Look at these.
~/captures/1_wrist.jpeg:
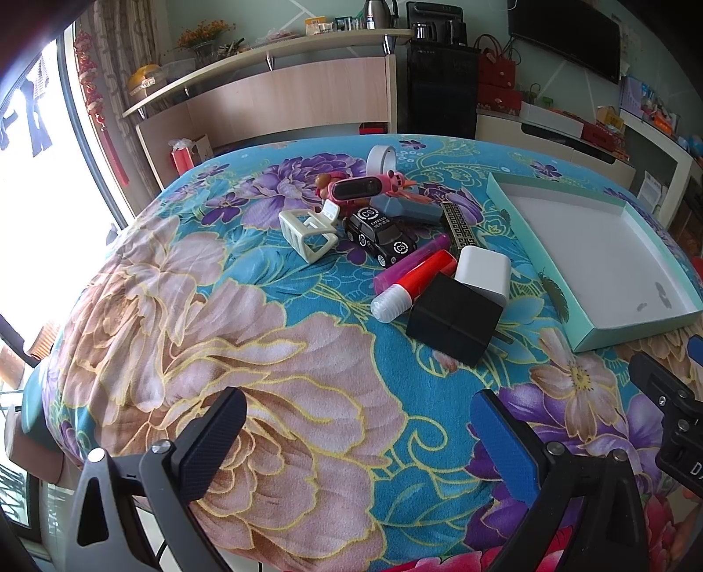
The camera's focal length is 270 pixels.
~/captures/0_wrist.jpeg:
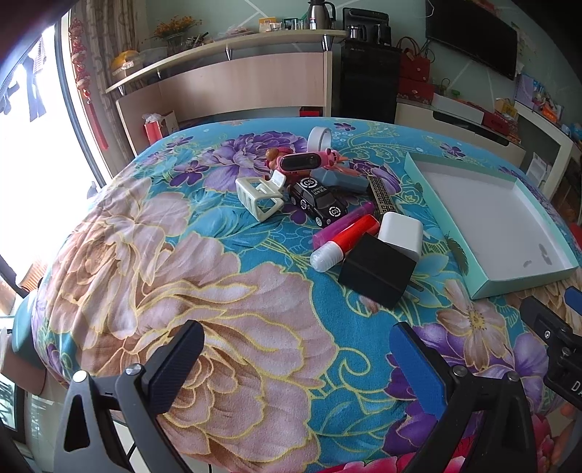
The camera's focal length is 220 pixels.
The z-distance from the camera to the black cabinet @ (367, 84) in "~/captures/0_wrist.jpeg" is 952 mm.
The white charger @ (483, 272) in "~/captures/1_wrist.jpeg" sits 174 mm from the camera.
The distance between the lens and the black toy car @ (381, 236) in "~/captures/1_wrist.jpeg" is 210 mm.
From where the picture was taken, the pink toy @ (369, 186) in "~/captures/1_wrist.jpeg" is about 206 mm away.
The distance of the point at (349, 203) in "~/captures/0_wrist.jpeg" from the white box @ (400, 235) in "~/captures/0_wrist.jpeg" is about 86 mm.
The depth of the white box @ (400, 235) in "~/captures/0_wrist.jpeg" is 180 mm.
